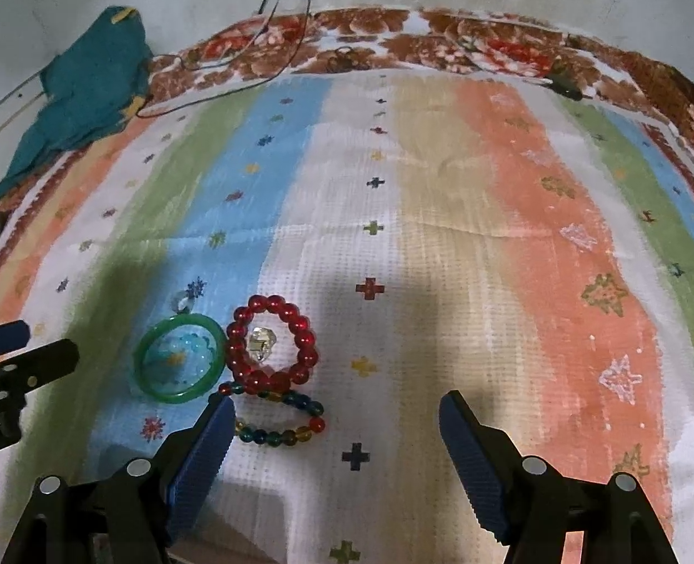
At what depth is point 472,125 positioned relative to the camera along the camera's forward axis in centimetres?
38.6

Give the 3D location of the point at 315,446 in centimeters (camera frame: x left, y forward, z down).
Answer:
(1.8, 18.1, 9.5)

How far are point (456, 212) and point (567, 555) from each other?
0.899 feet

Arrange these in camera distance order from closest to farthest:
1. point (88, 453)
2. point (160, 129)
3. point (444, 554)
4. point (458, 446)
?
point (458, 446), point (444, 554), point (88, 453), point (160, 129)

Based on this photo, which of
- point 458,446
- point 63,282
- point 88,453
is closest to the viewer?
point 458,446

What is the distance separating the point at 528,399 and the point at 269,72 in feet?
2.280

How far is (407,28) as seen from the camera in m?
0.612

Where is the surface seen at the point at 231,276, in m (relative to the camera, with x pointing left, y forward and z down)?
(0.094, 0.268, -0.006)

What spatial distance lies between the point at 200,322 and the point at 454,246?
0.205 metres

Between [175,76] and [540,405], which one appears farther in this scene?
[175,76]

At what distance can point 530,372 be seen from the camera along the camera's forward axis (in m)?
0.194

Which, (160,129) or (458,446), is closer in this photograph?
(458,446)

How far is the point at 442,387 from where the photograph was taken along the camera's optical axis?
19.5 centimetres

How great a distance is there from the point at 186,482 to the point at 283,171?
0.331 metres

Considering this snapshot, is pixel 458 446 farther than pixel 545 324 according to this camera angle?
No

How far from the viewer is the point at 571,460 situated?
155 mm

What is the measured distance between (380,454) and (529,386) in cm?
10.4

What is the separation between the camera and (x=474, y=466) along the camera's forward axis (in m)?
0.079

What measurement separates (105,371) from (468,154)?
1.344ft

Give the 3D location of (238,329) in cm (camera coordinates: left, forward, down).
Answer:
(7.8, 23.5, 3.3)

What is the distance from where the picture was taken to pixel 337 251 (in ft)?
0.878

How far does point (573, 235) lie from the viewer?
259mm

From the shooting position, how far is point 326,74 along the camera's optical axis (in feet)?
1.792
